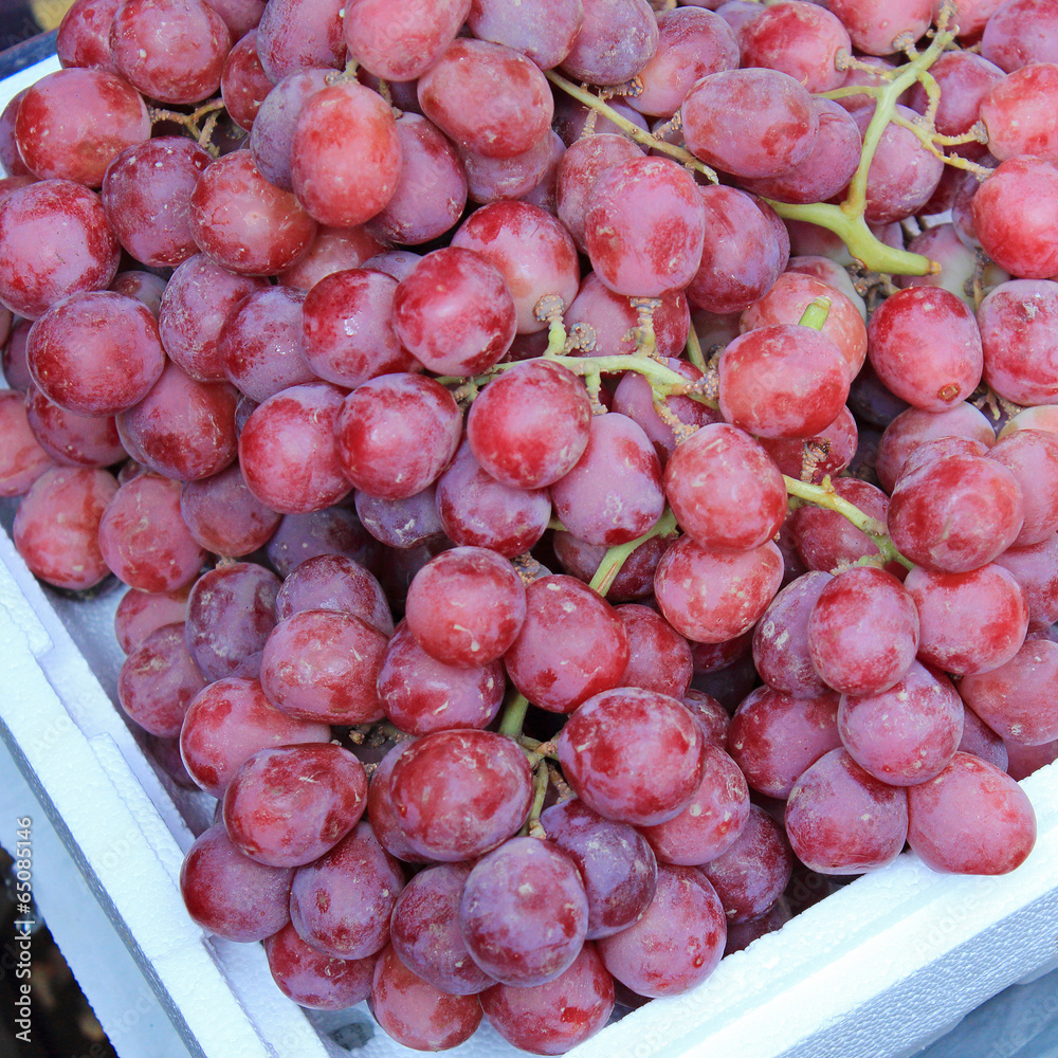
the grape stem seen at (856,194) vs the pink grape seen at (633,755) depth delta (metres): 0.05
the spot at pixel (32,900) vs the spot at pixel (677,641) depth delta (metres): 0.09
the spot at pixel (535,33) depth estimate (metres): 0.25
